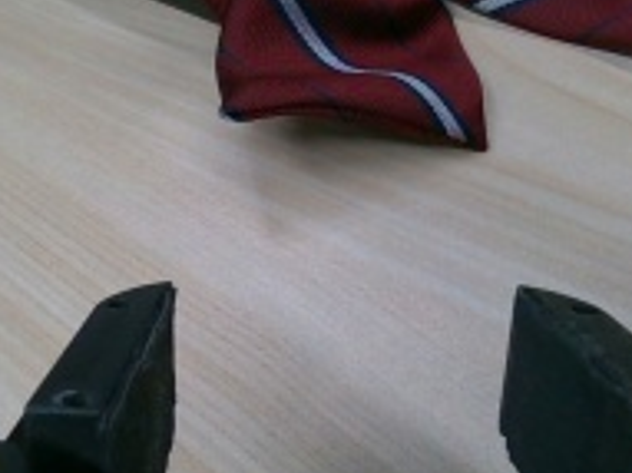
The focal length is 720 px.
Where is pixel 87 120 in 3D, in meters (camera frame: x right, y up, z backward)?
(-0.062, 0.031, -0.195)

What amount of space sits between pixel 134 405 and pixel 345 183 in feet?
0.34

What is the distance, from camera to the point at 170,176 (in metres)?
0.18

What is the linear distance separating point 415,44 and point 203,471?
11.2 cm

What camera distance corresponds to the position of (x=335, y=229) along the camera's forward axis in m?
0.16

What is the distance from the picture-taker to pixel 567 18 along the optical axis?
0.597 ft

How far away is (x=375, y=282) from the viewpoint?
0.508 feet

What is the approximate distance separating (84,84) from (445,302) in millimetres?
121

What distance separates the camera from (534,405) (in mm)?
89

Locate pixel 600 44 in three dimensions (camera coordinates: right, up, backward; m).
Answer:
(0.068, 0.046, -0.179)

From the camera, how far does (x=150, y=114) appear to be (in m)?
0.19

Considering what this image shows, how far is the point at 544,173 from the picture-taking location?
0.535 ft

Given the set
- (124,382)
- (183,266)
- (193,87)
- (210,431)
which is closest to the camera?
(124,382)

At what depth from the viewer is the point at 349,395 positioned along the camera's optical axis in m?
0.14

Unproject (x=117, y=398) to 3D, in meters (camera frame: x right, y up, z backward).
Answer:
(-0.020, -0.016, -0.071)

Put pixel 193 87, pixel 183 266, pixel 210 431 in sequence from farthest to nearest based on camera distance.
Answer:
pixel 193 87, pixel 183 266, pixel 210 431

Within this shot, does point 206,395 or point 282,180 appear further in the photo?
point 282,180

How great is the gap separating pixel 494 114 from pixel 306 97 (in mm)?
48

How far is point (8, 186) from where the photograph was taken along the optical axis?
0.19 metres

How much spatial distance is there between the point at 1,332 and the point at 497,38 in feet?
0.46

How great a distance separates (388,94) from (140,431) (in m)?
0.10

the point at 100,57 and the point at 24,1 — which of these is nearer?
the point at 100,57

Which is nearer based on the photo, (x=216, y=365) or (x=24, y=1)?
(x=216, y=365)
